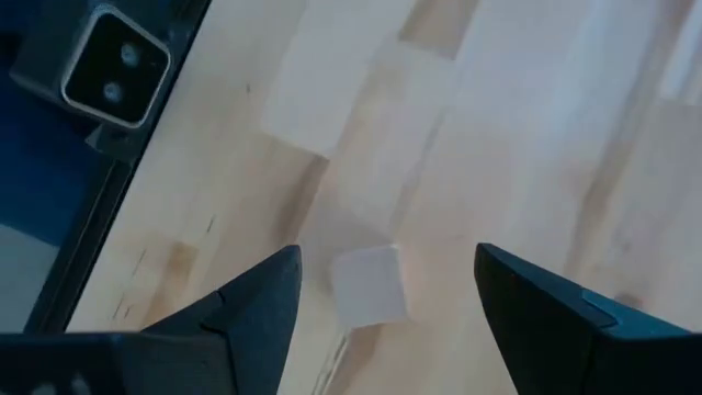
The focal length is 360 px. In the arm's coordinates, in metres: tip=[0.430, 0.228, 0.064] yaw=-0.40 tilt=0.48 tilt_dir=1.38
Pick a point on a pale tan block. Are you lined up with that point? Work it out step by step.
Pale tan block: pixel (368, 286)
Where the gripper would land: (393, 251)
Error right in the image ~ -0.012 m
Error up in the image ~ -0.017 m
Image right, in the arm's axes = (cos(yaw), sin(yaw)) = (cos(-0.40), sin(-0.40)) = (0.921, -0.389)
Image up, in the arm's axes = (-sin(yaw), cos(yaw)) = (0.389, 0.921)
Move = error right * image right + error up * image up = -0.012 * (0.921, -0.389) + (-0.017) * (0.389, 0.921) = (-0.018, -0.011) m
Target = tip + move = (0.430, 0.228) + (-0.018, -0.011) = (0.412, 0.217) m
Distance to move = sqrt((-0.018)**2 + (-0.011)**2) = 0.021 m
Lined up (within 0.02 m)? 0.021 >= 0.02, so no
